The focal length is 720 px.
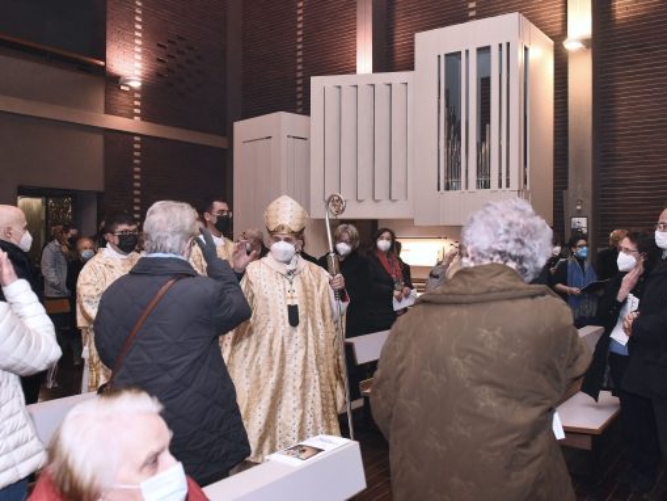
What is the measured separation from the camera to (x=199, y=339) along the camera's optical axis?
2.32 metres

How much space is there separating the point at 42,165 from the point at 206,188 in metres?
2.75

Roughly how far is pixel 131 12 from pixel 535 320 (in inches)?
388

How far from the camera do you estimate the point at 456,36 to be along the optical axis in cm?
818

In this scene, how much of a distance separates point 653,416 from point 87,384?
3.02 metres

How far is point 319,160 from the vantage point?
8983 millimetres

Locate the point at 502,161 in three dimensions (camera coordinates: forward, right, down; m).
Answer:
(7.79, 1.82, -0.96)

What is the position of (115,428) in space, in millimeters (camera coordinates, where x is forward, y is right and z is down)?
(1290, -393, 320)

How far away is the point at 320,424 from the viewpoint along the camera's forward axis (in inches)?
134

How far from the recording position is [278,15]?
1095 cm

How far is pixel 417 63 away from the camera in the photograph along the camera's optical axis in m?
8.51

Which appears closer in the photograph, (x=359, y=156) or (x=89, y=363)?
(x=89, y=363)

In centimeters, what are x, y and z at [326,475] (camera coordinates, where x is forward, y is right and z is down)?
(218, -2, 68)

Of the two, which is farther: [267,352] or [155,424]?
[267,352]

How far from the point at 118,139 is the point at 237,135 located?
6.16 ft

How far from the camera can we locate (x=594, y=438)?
14.8ft

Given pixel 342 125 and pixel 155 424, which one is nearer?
pixel 155 424

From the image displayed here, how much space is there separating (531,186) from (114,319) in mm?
6205

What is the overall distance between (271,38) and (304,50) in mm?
729

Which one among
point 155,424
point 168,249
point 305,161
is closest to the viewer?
point 155,424

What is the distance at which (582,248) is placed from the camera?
7150 millimetres

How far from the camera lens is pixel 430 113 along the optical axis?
8.34 meters

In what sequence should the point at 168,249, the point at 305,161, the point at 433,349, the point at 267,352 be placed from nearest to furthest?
the point at 433,349 < the point at 168,249 < the point at 267,352 < the point at 305,161
